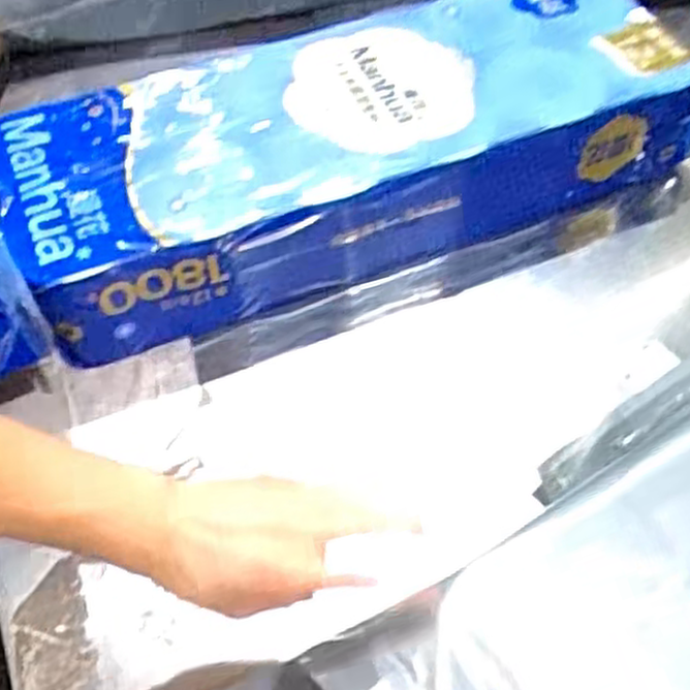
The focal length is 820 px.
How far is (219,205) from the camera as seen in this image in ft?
2.025

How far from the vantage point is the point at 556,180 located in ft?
2.338

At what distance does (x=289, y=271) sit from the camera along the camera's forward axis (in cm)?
66.5

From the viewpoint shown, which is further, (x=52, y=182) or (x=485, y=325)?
(x=485, y=325)

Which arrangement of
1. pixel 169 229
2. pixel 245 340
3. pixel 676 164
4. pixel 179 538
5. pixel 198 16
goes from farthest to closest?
pixel 198 16
pixel 676 164
pixel 245 340
pixel 169 229
pixel 179 538

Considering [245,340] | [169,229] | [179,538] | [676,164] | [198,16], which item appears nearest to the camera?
[179,538]

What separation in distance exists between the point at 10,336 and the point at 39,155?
18.1cm

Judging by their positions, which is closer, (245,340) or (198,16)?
(245,340)

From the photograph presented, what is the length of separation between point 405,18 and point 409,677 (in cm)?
58.4

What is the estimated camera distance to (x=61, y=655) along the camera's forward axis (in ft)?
1.738

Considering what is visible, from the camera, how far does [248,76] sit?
2.312 feet

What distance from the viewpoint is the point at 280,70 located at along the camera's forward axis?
2.299ft

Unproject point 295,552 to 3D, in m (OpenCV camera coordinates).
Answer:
(-0.026, 0.109, 0.431)

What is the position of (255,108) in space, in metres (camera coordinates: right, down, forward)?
(-0.075, -0.197, 0.680)

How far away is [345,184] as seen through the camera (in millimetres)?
629

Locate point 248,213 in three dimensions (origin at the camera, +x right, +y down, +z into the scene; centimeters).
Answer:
(-7.3, -9.9, 61.5)

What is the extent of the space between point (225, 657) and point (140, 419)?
190 millimetres

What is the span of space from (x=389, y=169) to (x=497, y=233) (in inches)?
5.65

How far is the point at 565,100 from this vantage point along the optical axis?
667mm

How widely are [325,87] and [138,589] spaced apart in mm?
424

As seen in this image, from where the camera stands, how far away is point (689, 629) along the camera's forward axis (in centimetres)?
41.2

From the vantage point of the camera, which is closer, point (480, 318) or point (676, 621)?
point (676, 621)

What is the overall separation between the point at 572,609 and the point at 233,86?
49.8cm
